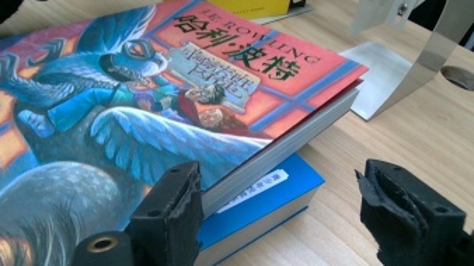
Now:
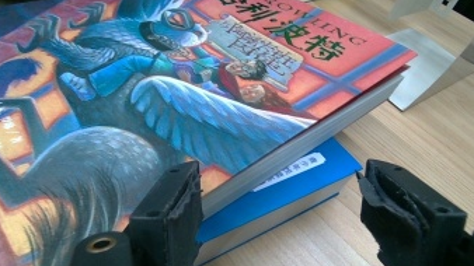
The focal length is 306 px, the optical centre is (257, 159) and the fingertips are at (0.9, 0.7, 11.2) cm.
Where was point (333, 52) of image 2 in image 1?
[288, 72]
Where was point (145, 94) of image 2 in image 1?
[105, 126]
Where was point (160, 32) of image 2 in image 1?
[120, 64]
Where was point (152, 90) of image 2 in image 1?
[113, 121]
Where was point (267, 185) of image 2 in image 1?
[230, 206]
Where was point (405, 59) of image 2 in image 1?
[358, 74]
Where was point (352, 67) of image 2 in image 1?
[307, 85]
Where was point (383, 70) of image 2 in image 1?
[336, 86]
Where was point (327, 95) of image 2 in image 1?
[282, 115]
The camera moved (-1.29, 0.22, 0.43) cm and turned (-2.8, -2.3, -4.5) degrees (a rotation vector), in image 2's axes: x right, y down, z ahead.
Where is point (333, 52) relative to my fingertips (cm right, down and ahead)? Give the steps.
Match in image 1: (288, 72)
Lens distortion: small
Without the rotation = (288, 72) rotated by (2.8, 2.3, 4.5) degrees = (309, 58)
Disparity in x = 309 − 333 = -24 px
Pixels from centre = 309 − 257 = 52 px
Depth = (focal length × move right − pixels from centre × move ahead) / disparity = (306 × (-1.29) − 52 × 0.43) / (-24) = (-394.74 − 22.36) / (-24) = -417.1 / (-24) = 17.4 cm
Right of the camera = (x − centre x) × depth / focal length = (333 − 257) × 17.4 / 306 = 4.3 cm
Down from the camera = (y − centre y) × depth / focal length = (52 − 159) × 17.4 / 306 = -6.1 cm
Offset = (right, down, depth) − fingertips = (4.3, -6.1, 17.4) − (0.9, 0.7, 11.2) = (3.4, -6.8, 6.2) cm
Would the fingertips close on that exact spot? no
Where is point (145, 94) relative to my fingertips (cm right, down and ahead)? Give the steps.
Match in image 1: (105, 126)
Lens distortion: small
Without the rotation = (105, 126) rotated by (2.8, 2.3, 4.5) degrees = (123, 100)
Disparity in x = 123 − 145 = -22 px
Pixels from centre = 123 − 257 = -134 px
Depth = (focal length × move right − pixels from centre × move ahead) / disparity = (306 × (-1.29) − (-134) × 0.43) / (-22) = (-394.74 − (-57.62)) / (-22) = -337.12 / (-22) = 15.3 cm
Right of the camera = (x − centre x) × depth / focal length = (145 − 257) × 15.3 / 306 = -5.6 cm
Down from the camera = (y − centre y) × depth / focal length = (94 − 159) × 15.3 / 306 = -3.2 cm
Offset = (right, down, depth) − fingertips = (-5.6, -3.2, 15.3) − (0.9, 0.7, 11.2) = (-6.5, -3.9, 4.1) cm
Would the fingertips close on that exact spot? no
